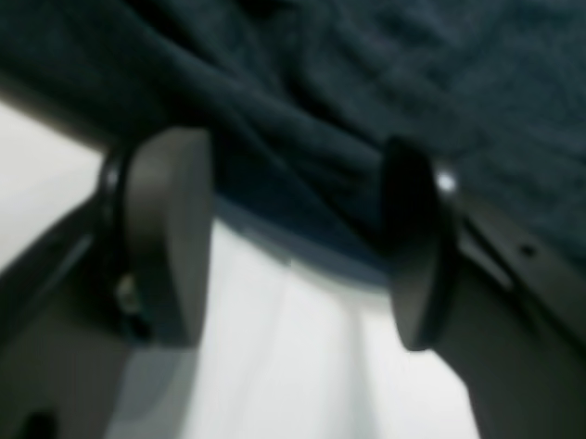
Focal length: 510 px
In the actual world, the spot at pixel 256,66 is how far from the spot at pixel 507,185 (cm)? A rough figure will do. Roughly 10 cm in a straight line.
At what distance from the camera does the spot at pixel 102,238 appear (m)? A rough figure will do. 0.08 m, roughly.
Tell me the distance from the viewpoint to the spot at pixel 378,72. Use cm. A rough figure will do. Maybe 17 cm.
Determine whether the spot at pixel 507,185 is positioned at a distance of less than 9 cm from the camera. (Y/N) N.
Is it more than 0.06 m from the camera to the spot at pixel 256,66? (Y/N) Y.
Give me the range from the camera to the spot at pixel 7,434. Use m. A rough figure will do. Maybe 0.06 m.
